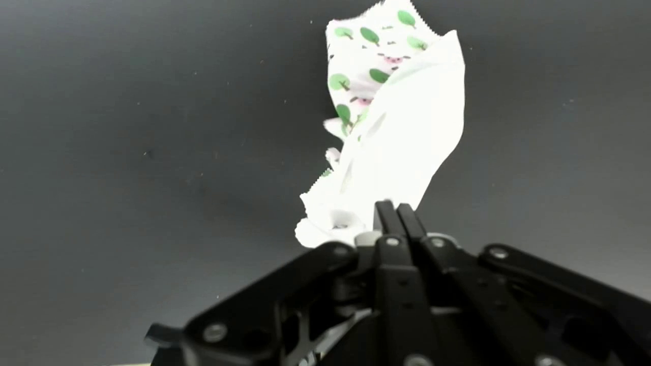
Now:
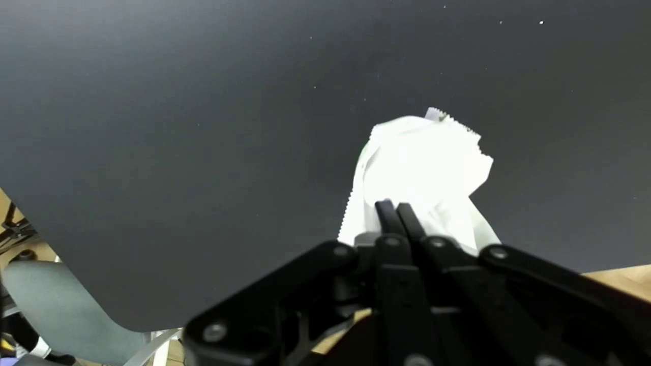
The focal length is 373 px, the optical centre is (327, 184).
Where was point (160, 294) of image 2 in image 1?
out of view
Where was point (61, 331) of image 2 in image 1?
out of view
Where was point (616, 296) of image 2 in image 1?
on the gripper
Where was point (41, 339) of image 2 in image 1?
out of view
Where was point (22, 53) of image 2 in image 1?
out of view
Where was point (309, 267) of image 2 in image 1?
on the gripper
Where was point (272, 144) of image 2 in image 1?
[97, 203]
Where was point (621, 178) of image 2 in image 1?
hidden
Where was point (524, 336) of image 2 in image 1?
on the gripper
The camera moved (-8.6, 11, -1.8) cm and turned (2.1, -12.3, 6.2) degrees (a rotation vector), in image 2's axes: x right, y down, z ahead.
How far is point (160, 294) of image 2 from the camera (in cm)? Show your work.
Match in image 1: out of view, so can't triangulate
Depth by eye ≈ 65.7 cm
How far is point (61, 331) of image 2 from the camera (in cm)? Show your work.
Match in image 1: out of view, so can't triangulate
Depth by eye ≈ 134.8 cm
